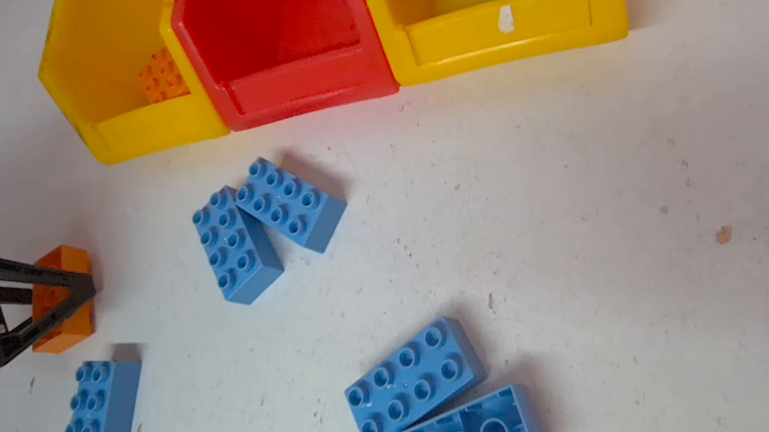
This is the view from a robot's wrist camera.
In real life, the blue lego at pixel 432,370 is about 3 inches long.
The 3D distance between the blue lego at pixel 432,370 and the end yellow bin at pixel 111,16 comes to 14 inches.
